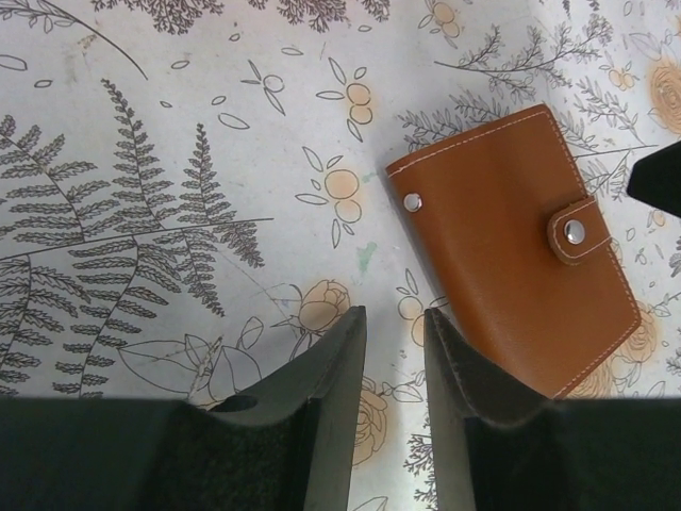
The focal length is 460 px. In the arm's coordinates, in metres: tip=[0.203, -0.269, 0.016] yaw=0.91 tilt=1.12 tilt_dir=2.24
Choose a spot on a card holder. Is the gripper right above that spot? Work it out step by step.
Card holder: at (501, 208)
Going straight down, the gripper lands at: (379, 320)
Error right in the picture ~ 0.041 m
Error up in the picture ~ 0.042 m
Picture right, in the arm's axes = (cos(yaw), sin(yaw)) = (cos(0.91), sin(0.91)) = (0.614, 0.790)
Picture up, in the arm's axes = (-sin(yaw), cos(yaw)) = (-0.790, 0.614)
Move = error right * picture right + error up * picture up = 0.041 * (0.614, 0.790) + 0.042 * (-0.790, 0.614) = (-0.008, 0.058) m
Target = tip + move = (0.203, -0.269) + (-0.008, 0.058) = (0.195, -0.211) m
Length of the move = sqrt((-0.008)**2 + 0.058**2) = 0.059 m
Lined up (within 0.02 m)? 0.059 >= 0.02, so no
